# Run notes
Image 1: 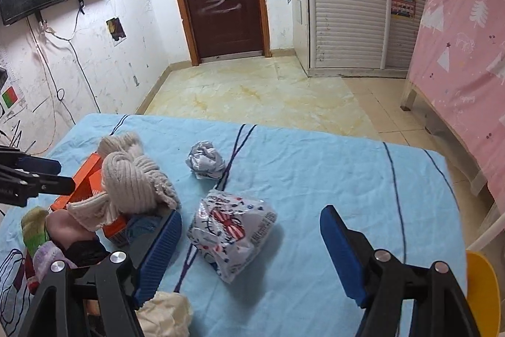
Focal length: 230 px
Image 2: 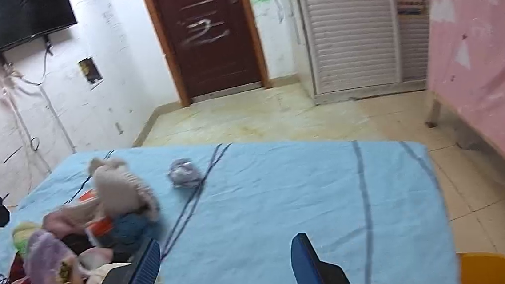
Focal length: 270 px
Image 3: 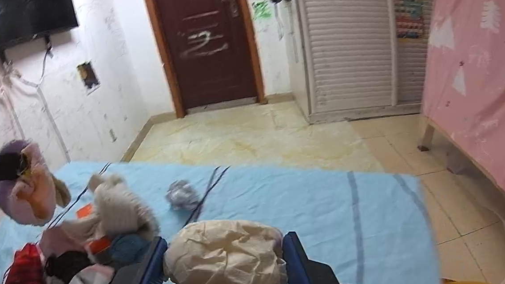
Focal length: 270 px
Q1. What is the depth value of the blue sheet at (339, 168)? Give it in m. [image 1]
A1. About 0.205 meters.

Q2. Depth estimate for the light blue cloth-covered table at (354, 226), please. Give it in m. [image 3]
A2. Around 0.228 meters.

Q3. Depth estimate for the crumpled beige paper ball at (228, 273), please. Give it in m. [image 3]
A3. 0.096 meters or so.

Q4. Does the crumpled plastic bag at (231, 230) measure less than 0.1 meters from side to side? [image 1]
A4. yes

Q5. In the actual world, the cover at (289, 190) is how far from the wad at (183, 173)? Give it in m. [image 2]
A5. Somewhere around 0.110 meters.

